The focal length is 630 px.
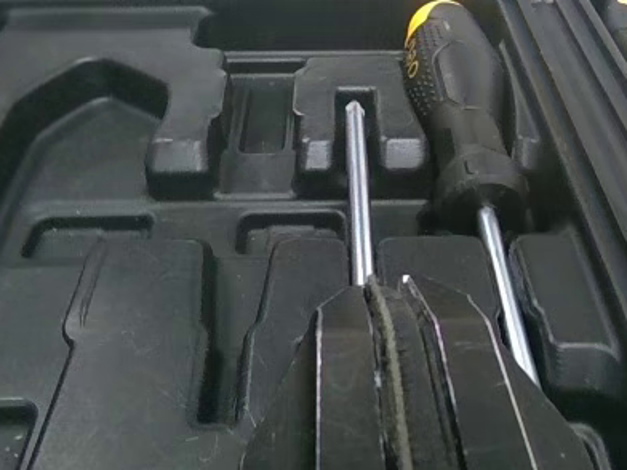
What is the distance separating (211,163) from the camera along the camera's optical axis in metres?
0.153

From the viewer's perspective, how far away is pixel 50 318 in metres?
0.129

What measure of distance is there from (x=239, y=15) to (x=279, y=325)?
115mm

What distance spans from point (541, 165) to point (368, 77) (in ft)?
0.173

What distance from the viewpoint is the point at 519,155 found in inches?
5.63

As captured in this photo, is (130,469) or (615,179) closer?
(130,469)

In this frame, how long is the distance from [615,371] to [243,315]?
0.223 feet

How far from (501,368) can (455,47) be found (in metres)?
0.114

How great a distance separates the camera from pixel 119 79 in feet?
0.579

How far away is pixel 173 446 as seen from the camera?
3.94 inches

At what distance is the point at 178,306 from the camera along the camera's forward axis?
0.119 m

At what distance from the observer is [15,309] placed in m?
0.130

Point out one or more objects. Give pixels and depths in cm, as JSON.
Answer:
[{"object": "screwdriver", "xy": [355, 181], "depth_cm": 14.0}]

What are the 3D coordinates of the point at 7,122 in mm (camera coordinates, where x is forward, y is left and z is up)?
(160, 75, 28)

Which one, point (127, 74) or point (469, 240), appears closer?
point (469, 240)

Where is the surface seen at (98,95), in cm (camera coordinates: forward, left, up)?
(17.8, 5.9, 3.9)

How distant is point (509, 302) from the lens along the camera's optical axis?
115 mm

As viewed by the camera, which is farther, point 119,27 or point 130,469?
point 119,27
